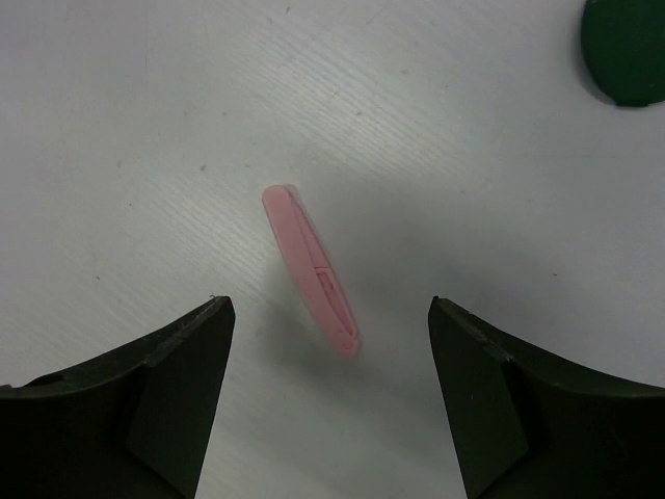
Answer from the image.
To push the dark-green compact out of the shot without it ever being centred, should the camera turn left or right?

left

Is the dark-green compact inside a full-height crop that spans from the image's right edge to the gripper?

yes

